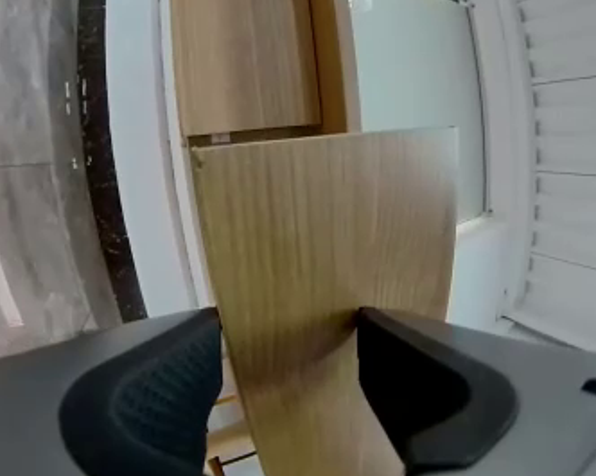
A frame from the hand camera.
**Question:** I'd like the distance from the camera to point [469, 212]. Answer in cm. Number only.
**Answer:** 216

**Question:** From the camera's point of view, is point [521, 166] more than 79 cm away?
**Answer:** yes

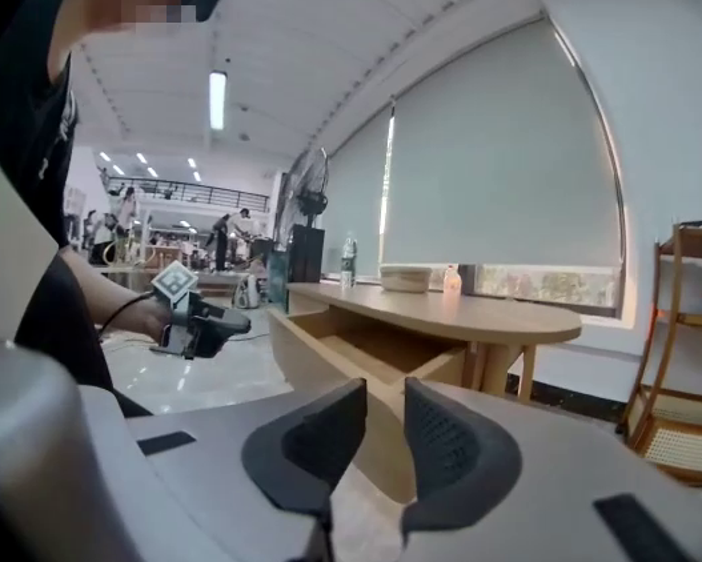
**Question:** I'd like the distance from the camera to point [220, 156]. Answer in cm. Number only.
**Answer:** 394

**Question:** From the camera's point of view, is point [364, 161] more than 110 cm away?
**Answer:** yes

